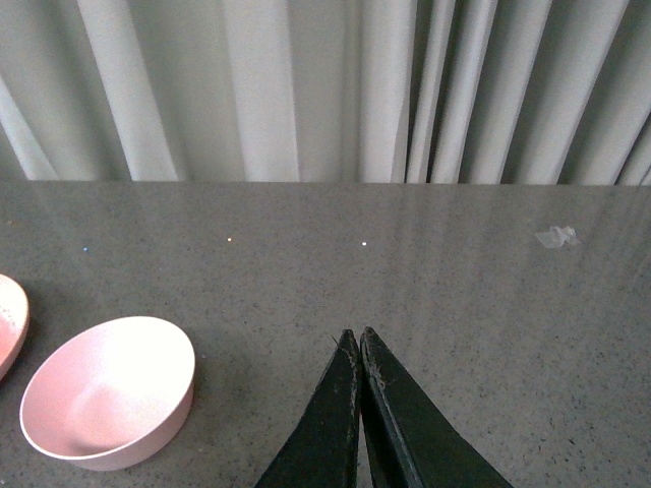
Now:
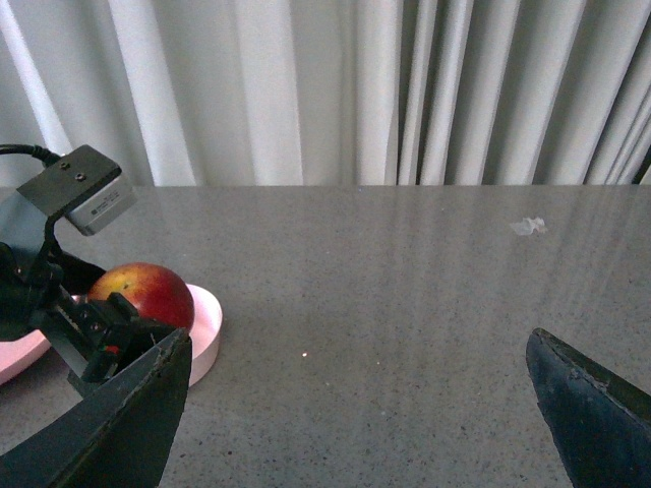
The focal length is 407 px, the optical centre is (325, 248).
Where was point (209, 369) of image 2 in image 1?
[179, 428]
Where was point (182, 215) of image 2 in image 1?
[161, 217]
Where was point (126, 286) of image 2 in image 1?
moved
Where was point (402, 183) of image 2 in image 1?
[411, 180]
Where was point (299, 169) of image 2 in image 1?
[295, 164]
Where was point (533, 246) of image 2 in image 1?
[563, 262]
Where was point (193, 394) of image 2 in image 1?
[159, 464]
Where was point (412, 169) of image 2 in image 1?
[423, 165]
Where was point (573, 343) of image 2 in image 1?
[622, 394]
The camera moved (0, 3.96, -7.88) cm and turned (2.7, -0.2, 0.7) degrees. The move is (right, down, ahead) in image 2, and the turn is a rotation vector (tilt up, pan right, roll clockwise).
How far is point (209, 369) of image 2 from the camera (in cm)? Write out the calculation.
Same point in image 1: (179, 428)
Lens distortion: small
With the camera's turn undone = (179, 428) rotated by (-2.7, 0.2, -0.7) degrees = (180, 453)
Shift in y = 453 − 369 = 84 px
Pixels from centre = 453 − 248 = 205 px
Depth = (focal length × move down − pixels from centre × move ahead) ÷ shift = (407 × 3.96 − 205 × (-7.88)) ÷ 84 = (1611.72 − (-1615.4)) ÷ 84 = 3227.12 ÷ 84 = 38.4 cm
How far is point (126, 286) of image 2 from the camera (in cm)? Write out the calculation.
Same point in image 1: it moved, so can't triangulate
Depth ≈ 29.1 cm
